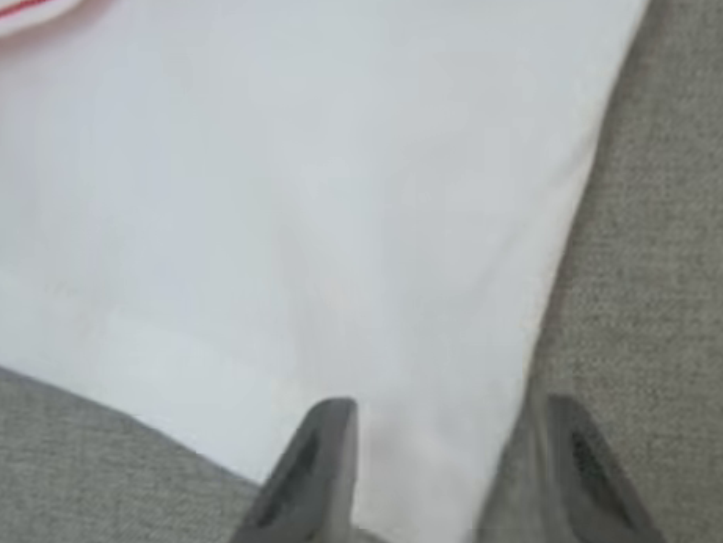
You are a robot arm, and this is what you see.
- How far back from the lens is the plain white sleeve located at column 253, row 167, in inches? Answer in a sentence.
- Looking through the camera, the plain white sleeve located at column 253, row 167 is about 5.3 inches away.
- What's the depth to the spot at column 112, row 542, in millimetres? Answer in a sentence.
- In this image, the depth of the spot at column 112, row 542 is roughly 135 millimetres.
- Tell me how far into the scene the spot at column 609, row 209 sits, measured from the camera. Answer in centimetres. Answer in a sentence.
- The depth of the spot at column 609, row 209 is 11.0 centimetres.
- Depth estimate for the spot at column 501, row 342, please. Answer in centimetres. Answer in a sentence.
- The spot at column 501, row 342 appears at a camera distance of 11.2 centimetres.
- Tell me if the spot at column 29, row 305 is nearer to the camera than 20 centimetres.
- yes
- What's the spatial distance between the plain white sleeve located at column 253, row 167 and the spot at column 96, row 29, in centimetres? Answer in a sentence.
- The vector from the plain white sleeve located at column 253, row 167 to the spot at column 96, row 29 has a length of 4.3 centimetres.
